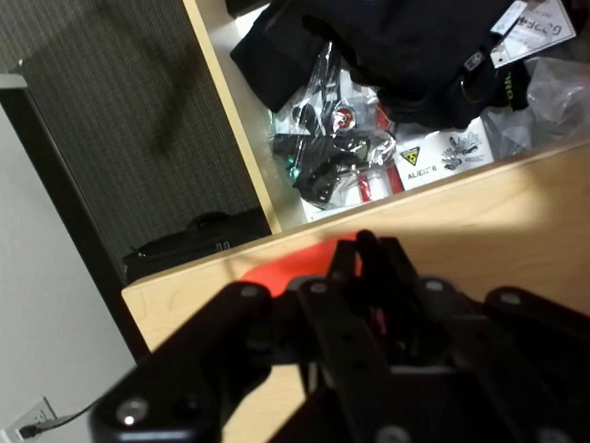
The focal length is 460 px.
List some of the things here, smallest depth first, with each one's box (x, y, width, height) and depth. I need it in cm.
black fabric garment: [294, 0, 218, 98]; 36.0 cm
white paper tag: [491, 0, 85, 68]; 36.2 cm
black fabric garment: [489, 60, 42, 50]; 38.2 cm
black fabric garment: [378, 32, 126, 98]; 39.0 cm
white paper tag: [395, 118, 99, 72]; 43.8 cm
black fabric garment: [230, 0, 97, 112]; 47.0 cm
clear plastic bag: [271, 44, 125, 165]; 47.1 cm
black bag: [123, 208, 148, 75]; 106.0 cm

